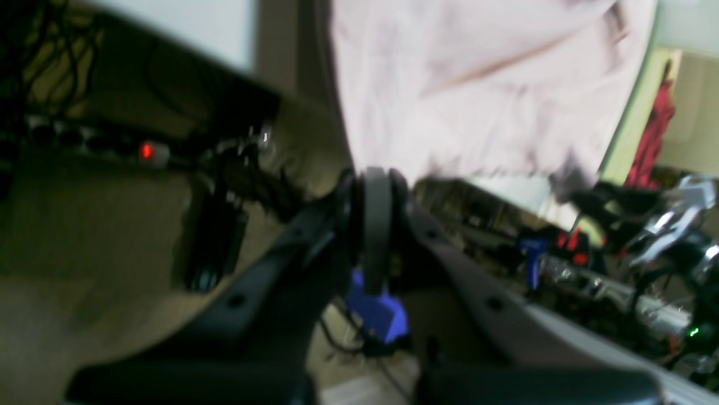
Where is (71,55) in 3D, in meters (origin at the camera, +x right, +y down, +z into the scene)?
(-0.564, -0.287, 0.573)

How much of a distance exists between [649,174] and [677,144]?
365 millimetres

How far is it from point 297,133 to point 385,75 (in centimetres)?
79.4

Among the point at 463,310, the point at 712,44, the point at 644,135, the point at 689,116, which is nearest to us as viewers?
the point at 463,310

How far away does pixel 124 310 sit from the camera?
769mm

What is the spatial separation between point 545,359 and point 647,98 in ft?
3.047

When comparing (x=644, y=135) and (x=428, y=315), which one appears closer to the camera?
(x=428, y=315)

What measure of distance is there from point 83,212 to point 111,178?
3.62 inches

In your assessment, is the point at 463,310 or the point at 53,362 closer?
the point at 463,310

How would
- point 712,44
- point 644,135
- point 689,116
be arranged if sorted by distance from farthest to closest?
1. point 689,116
2. point 644,135
3. point 712,44

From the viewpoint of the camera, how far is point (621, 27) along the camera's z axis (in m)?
0.407

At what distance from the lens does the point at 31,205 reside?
1.965 ft

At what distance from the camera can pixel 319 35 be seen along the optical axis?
5.41 inches

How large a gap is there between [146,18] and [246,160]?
783 mm

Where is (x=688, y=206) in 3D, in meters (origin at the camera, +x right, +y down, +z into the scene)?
(0.366, 0.001, 0.339)

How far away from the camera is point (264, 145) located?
0.855 meters

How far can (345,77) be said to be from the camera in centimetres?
13.7

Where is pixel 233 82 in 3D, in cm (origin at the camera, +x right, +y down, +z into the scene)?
(-33.2, -31.0, 76.6)

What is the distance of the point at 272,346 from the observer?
0.198 feet

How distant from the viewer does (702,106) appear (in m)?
1.133

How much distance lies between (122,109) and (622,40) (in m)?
0.911

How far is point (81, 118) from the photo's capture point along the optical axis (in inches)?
23.79
